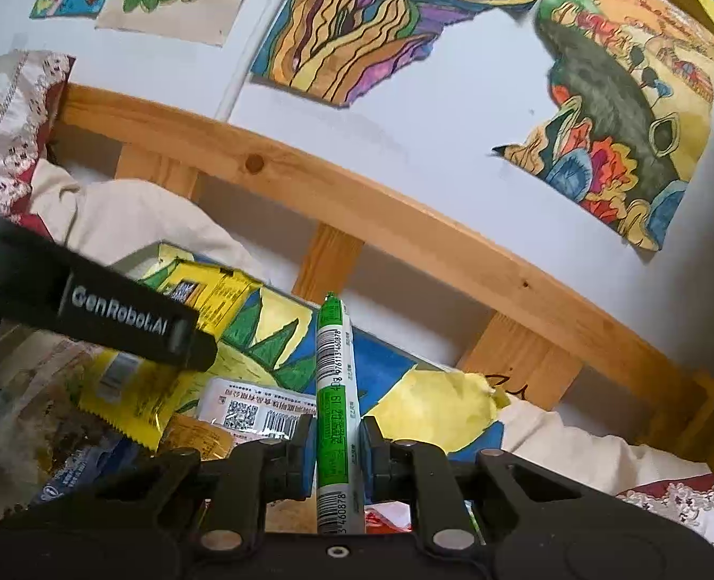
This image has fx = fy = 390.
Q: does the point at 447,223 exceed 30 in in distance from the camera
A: no
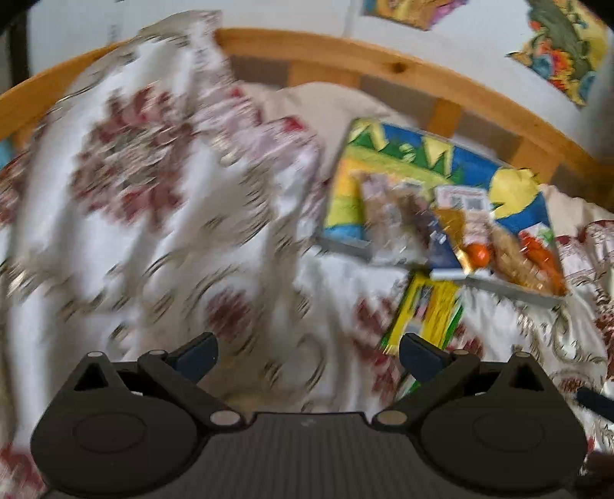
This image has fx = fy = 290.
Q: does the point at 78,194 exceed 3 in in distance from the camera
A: yes
